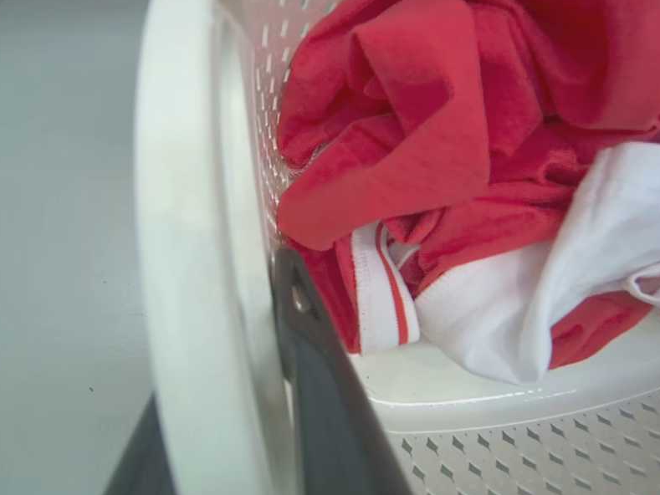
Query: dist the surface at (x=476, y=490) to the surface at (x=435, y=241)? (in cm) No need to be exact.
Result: 12
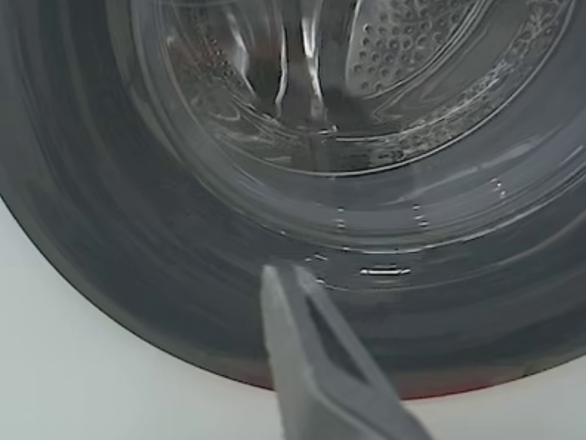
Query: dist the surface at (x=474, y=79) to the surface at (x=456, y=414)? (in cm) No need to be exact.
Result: 25
